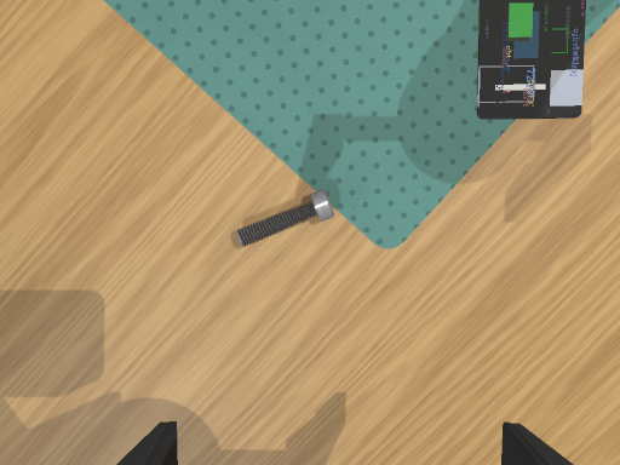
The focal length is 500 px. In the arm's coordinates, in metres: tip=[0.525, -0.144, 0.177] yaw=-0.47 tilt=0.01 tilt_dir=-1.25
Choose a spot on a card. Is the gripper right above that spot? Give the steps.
Card: pixel (530, 58)
Where the gripper would land: (324, 330)
Offset right in the picture ≈ 0.105 m
Offset up in the picture ≈ 0.143 m
Picture right, in the arm's axes = (cos(yaw), sin(yaw)) = (cos(-0.47), sin(-0.47)) = (0.892, -0.453)
Picture up, in the arm's axes = (-sin(yaw), cos(yaw)) = (0.453, 0.892)
Move = offset right × picture right + offset up × picture up = 0.105 × (0.892, -0.453) + 0.143 × (0.453, 0.892) = (0.158, 0.080) m
Target = tip + move = (0.525, -0.144) + (0.158, 0.080) = (0.683, -0.064) m
Distance to move = √(0.158² + 0.080²) = 0.177 m
Lined up (within 0.02 m)? 0.177 ≥ 0.02, so no
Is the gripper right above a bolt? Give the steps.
Bolt: pixel (287, 219)
Where the gripper would land: (324, 330)
Offset right in the picture ≈ -0.020 m
Offset up in the picture ≈ 0.061 m
Picture right, in the arm's axes = (cos(yaw), sin(yaw)) = (cos(-0.47), sin(-0.47)) = (0.892, -0.453)
Picture up, in the arm's axes = (-sin(yaw), cos(yaw)) = (0.453, 0.892)
Move = offset right × picture right + offset up × picture up = -0.020 × (0.892, -0.453) + 0.061 × (0.453, 0.892) = (0.010, 0.063) m
Target = tip + move = (0.525, -0.144) + (0.010, 0.063) = (0.535, -0.081) m
Distance to move = √(0.010² + 0.063²) = 0.064 m
Lined up (within 0.02 m)? 0.064 ≥ 0.02, so no
